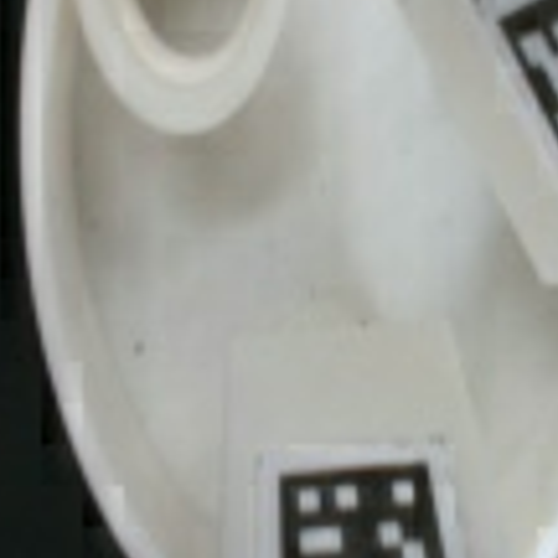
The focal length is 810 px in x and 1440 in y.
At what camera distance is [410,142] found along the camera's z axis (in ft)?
0.483

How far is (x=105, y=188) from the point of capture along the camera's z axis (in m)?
0.143

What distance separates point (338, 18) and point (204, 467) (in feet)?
0.167

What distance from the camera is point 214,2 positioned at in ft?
0.472

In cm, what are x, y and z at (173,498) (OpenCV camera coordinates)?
(-1.8, 2.1, 14.3)

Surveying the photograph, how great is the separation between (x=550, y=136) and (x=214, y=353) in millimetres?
67

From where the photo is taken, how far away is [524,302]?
14.8cm

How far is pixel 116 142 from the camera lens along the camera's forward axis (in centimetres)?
14.3

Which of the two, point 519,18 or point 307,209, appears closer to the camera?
point 519,18

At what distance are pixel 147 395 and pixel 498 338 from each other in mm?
65

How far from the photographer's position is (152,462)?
5.68 inches

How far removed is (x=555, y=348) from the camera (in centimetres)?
14.3

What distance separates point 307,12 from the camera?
0.144 meters

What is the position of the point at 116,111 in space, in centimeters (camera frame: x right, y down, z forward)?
(-2.8, -1.6, 14.2)

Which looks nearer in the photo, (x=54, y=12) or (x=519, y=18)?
(x=519, y=18)

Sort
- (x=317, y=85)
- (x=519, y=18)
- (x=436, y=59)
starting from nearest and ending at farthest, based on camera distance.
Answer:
(x=519, y=18) < (x=436, y=59) < (x=317, y=85)

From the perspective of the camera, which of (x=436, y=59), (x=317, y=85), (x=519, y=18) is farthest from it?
(x=317, y=85)

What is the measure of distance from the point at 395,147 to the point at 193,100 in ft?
0.134

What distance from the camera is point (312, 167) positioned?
148 millimetres

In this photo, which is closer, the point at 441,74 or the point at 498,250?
the point at 441,74

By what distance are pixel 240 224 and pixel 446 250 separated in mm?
38

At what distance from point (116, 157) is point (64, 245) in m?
0.015

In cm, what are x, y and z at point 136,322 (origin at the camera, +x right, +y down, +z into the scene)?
(-2.5, 0.4, 14.7)
